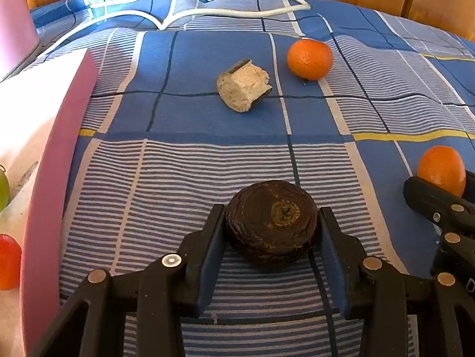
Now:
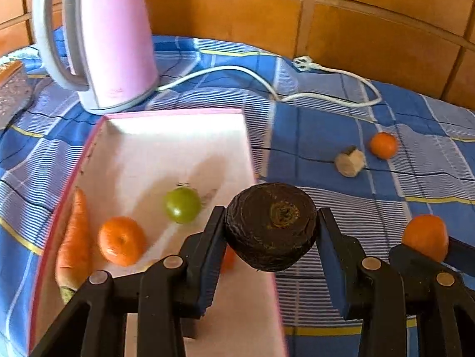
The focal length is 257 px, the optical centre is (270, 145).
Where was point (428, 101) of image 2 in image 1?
[384, 16]
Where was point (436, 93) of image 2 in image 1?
[394, 11]
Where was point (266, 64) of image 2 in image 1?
[162, 0]
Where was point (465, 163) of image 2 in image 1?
[447, 84]
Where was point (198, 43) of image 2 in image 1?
out of view
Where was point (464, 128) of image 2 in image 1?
[438, 46]
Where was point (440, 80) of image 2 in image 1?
out of view
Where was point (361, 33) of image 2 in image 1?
out of view
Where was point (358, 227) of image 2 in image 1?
hidden
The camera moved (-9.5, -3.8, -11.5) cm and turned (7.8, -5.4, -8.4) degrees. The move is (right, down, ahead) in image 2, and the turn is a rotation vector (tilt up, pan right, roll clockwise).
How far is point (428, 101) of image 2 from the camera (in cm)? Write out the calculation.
In image 1: (384, 16)
Lens distortion: too large to triangulate
Depth by eye ~ 49.1 cm
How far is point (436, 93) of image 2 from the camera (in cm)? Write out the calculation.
In image 1: (394, 11)
Lens distortion: too large to triangulate
Depth by eye ~ 54.0 cm
